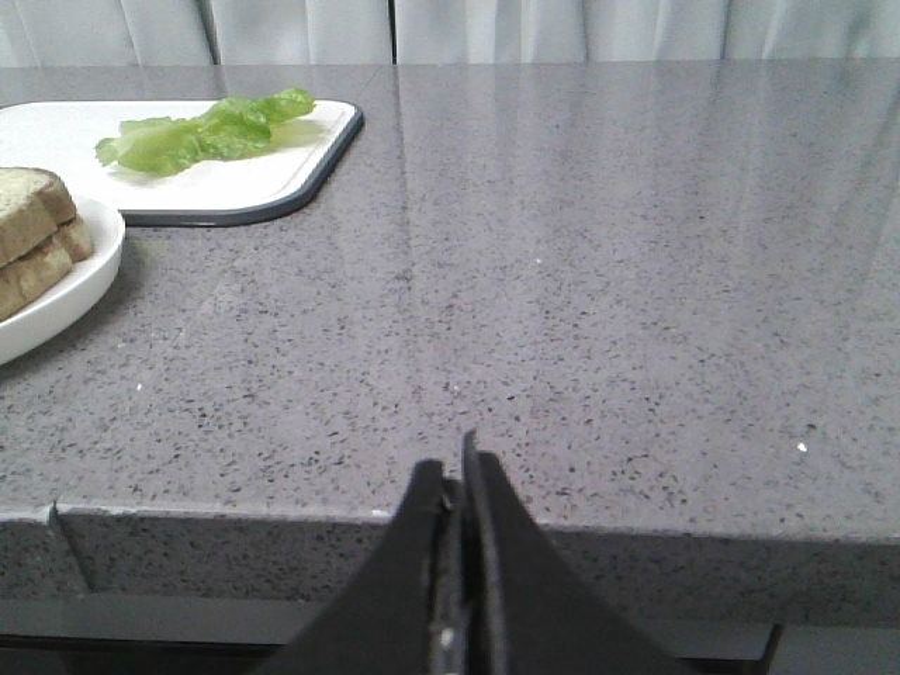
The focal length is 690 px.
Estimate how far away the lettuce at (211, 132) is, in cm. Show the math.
Actual span ≈ 14.2 cm
Endpoints: (98, 159), (311, 110)
Span in pixels = √((311 − 98)² + (159 − 110)²) = 219 px
Distance from the camera = focal length × actual span / span in pixels = 690 × 14.2 / 219 = 44.7 cm
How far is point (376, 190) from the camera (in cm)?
42.1
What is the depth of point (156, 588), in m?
0.21
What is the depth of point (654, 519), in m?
0.19
